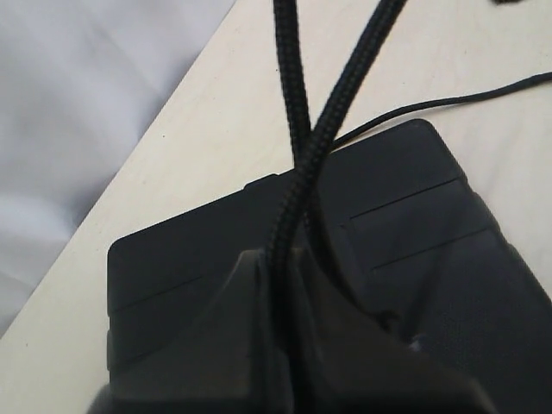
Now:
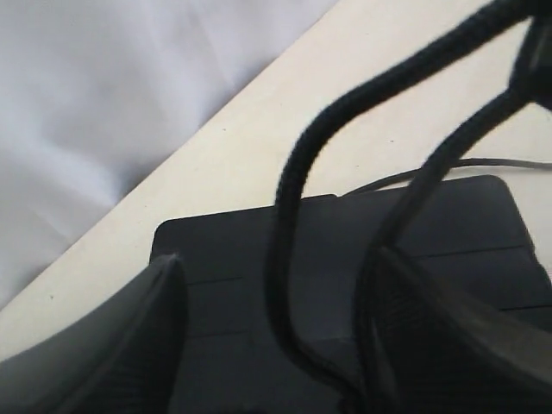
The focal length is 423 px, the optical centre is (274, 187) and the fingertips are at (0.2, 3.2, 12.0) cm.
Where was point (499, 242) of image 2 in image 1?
[433, 181]
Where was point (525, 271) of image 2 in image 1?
[461, 202]
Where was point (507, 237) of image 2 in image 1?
[439, 175]
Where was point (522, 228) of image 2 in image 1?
[452, 162]
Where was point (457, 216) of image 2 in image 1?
[390, 166]
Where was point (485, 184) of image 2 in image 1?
[411, 129]
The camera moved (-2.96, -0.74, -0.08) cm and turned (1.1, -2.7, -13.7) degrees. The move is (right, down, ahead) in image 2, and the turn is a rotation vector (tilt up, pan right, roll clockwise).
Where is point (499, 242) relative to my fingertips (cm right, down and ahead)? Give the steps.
Match in image 1: (433, 181)
Lens distortion: small
Without the rotation = (433, 181) rotated by (-1.1, 2.7, 13.7) degrees = (452, 230)
Parallax in x = 452 - 499 = -47 px
Pixels from centre = 452 - 274 = 178 px
Depth = (focal length * move right - pixels from centre * move ahead) / parallax = (423 * (-2.96) - 178 * (-0.08)) / (-47) = (-1252.08 - (-14.24)) / (-47) = -1237.84 / (-47) = 26.3 cm
Right of the camera = (x - centre x) * depth / focal length = (499 - 274) * 26.3 / 423 = 14.0 cm
Down from the camera = (y - centre y) * depth / focal length = (242 - 187) * 26.3 / 423 = 3.4 cm
Offset = (right, down, depth) - fingertips = (14.0, 3.4, 26.3) - (0.2, 3.2, 12.0) = (13.8, 0.2, 14.3) cm
Between the fingers? no
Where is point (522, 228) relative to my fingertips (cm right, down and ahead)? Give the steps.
Match in image 1: (452, 162)
Lens distortion: small
Without the rotation = (452, 162) rotated by (-1.1, 2.7, 13.7) degrees = (476, 216)
Parallax in x = 476 - 522 = -46 px
Pixels from centre = 476 - 274 = 202 px
Depth = (focal length * move right - pixels from centre * move ahead) / parallax = (423 * (-2.96) - 202 * (-0.08)) / (-46) = (-1252.08 - (-16.16)) / (-46) = -1235.92 / (-46) = 26.9 cm
Right of the camera ~ 15.5 cm
Down from the camera ~ 2.5 cm
Offset = (right, down, depth) - fingertips = (15.5, 2.5, 26.9) - (0.2, 3.2, 12.0) = (15.3, -0.7, 14.9) cm
Between the fingers? no
